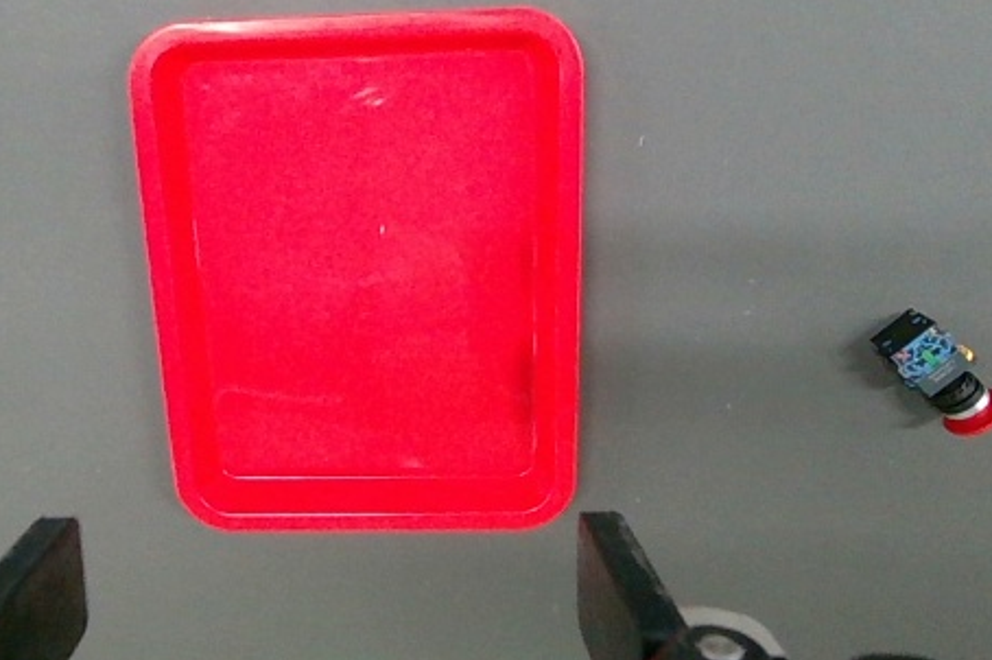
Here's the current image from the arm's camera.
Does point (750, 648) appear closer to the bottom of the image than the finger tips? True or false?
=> True.
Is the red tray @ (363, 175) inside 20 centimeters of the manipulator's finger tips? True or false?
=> False.
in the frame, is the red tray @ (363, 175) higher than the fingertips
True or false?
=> True.
